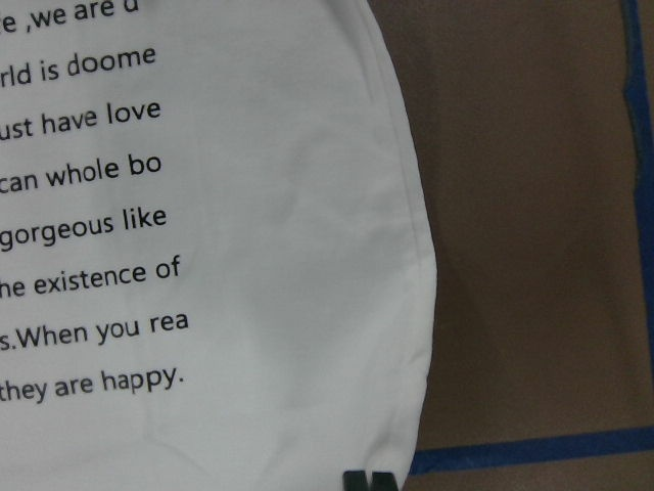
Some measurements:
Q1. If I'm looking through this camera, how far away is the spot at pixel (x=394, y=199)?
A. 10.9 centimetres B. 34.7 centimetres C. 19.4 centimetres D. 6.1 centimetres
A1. C.

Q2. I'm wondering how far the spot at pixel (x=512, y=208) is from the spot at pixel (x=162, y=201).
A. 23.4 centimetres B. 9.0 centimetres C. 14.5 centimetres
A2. C.

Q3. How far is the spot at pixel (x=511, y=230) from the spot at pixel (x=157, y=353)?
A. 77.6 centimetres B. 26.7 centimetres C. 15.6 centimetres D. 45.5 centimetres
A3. C.

